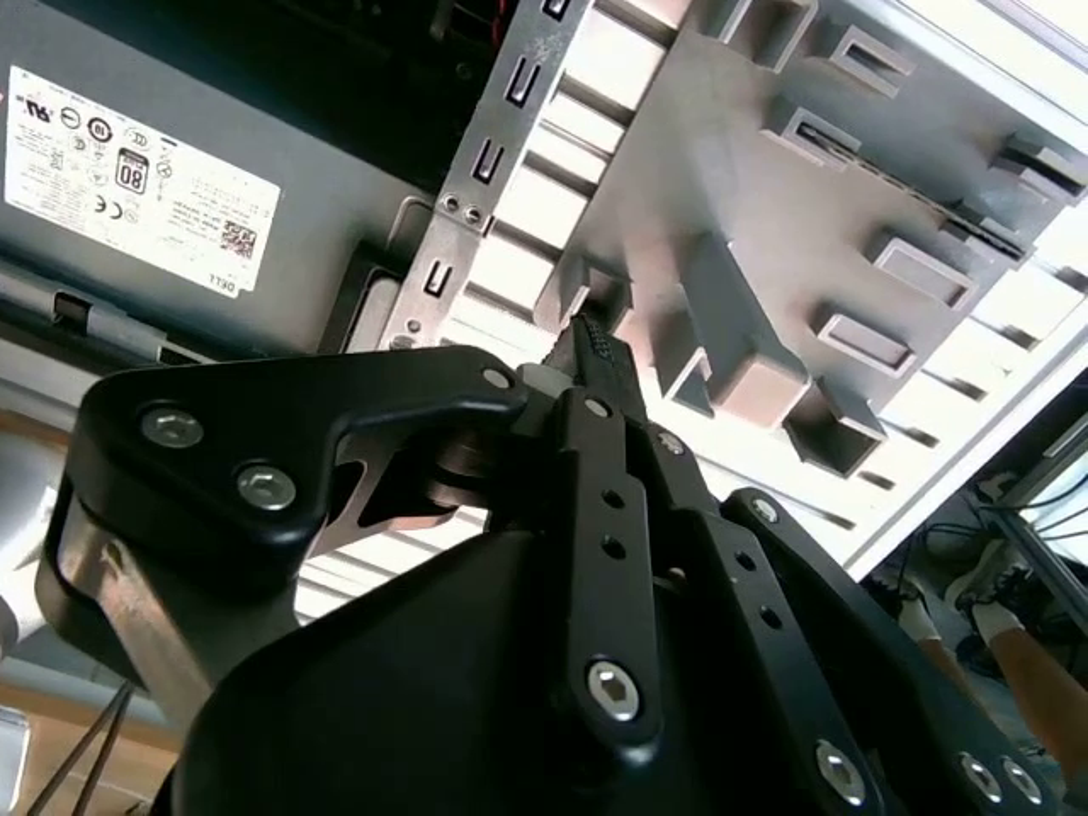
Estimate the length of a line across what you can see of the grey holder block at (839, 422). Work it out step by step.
Real size: about 5.1 cm
Edge pixels: (804, 461), (862, 398)
Apparent size = sqrt((862 - 804)^2 + (461 - 398)^2) = 86 px
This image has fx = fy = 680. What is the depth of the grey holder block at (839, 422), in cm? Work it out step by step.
Depth = focal length * real size / apparent size = 680 * 5.1 / 86 = 40.3 cm
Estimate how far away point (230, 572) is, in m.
0.073
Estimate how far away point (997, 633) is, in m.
1.497
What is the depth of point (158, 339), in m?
0.217
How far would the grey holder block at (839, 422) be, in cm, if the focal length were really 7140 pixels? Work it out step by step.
Depth = focal length * real size / apparent size = 7140 * 5.1 / 86 = 423.4 cm
